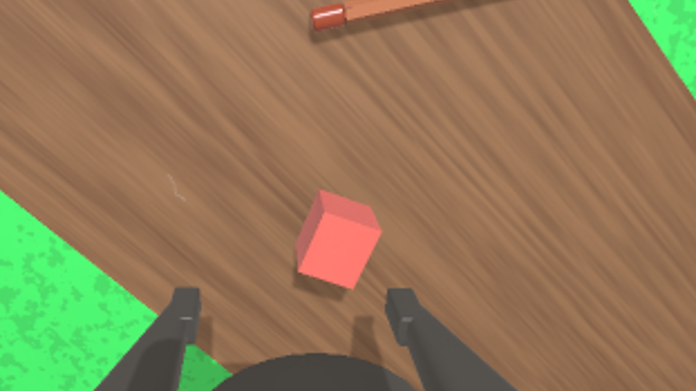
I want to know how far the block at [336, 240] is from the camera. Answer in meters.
0.201 meters, roughly.
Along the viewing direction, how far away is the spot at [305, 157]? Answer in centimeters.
About 21.3 centimeters from the camera.
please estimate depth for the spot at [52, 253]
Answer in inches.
8.4 inches or so.
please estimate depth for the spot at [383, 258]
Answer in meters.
About 0.234 meters.
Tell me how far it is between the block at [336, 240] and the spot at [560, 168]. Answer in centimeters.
Somewhere around 9.6 centimeters.
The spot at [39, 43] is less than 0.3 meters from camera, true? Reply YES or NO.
YES
